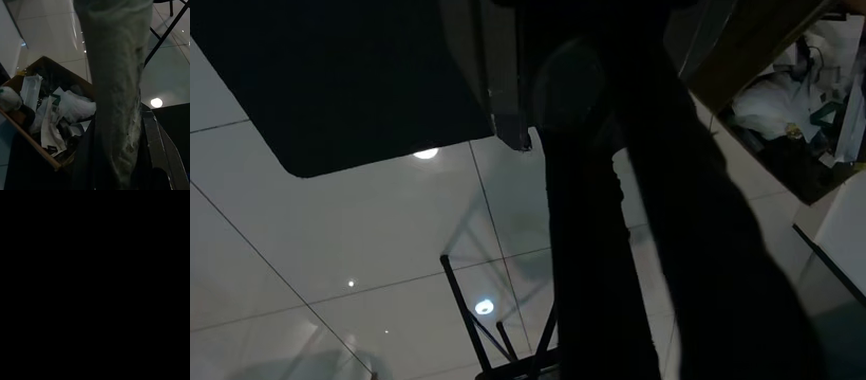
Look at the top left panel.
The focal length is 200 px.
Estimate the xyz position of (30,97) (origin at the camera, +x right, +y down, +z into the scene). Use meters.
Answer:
(-0.226, 0.008, 0.699)

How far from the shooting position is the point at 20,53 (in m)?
0.988

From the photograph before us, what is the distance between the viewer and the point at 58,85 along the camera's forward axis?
0.748 meters

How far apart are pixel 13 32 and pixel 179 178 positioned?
1.047 metres

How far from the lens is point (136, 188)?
0.071m

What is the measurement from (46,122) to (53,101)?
0.228ft

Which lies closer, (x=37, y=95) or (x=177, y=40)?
(x=37, y=95)

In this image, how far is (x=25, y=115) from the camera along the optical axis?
659 millimetres

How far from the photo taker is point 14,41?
961mm

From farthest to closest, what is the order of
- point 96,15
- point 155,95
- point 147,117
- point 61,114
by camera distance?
point 155,95
point 61,114
point 147,117
point 96,15

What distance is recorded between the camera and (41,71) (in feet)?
2.559

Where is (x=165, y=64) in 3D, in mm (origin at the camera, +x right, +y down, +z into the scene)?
(336, -146, 910)

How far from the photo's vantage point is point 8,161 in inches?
28.61

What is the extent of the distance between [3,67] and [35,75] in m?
0.179

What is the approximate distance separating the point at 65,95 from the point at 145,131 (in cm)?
59.9

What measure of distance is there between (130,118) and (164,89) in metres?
0.831

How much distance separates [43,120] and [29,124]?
0.054m

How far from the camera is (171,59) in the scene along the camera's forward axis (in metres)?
0.923

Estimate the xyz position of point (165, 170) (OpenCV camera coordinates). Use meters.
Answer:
(0.022, 0.024, 0.061)

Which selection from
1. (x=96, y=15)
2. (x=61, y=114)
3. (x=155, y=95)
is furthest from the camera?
(x=155, y=95)

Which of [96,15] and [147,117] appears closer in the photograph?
[96,15]

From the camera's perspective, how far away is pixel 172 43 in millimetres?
985
